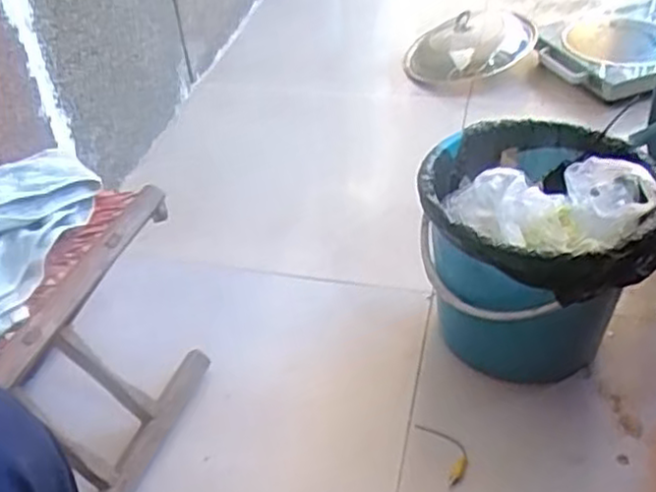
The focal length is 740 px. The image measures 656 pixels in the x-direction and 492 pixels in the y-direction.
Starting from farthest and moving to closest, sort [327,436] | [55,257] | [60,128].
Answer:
[60,128] → [327,436] → [55,257]

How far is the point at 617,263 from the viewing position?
759mm

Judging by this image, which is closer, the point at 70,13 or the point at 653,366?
the point at 653,366

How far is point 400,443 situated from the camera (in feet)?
2.93

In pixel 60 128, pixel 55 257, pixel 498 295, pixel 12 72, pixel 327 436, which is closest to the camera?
pixel 55 257

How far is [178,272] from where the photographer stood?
1.13m

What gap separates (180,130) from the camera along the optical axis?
142.5 cm

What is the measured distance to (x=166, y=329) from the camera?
1.07m

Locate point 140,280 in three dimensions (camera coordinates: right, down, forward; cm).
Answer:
(-28.2, 5.2, 109.7)

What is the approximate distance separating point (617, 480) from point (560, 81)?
0.84m

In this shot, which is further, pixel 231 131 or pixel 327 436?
pixel 231 131

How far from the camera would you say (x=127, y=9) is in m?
1.19

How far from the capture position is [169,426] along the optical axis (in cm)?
90.0

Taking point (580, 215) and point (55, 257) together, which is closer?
point (55, 257)

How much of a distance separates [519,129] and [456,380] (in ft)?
1.07

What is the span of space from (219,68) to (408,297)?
759 mm

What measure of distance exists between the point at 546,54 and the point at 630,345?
665mm

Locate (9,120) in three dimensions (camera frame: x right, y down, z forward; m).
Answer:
(-0.449, -0.177, 1.023)

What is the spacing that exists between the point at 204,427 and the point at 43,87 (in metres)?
0.56

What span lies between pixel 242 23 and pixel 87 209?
3.099 ft

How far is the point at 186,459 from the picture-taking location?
887 millimetres

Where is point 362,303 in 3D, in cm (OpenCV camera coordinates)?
(4.9, 8.3, 106.4)

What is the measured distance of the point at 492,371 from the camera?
0.94 meters
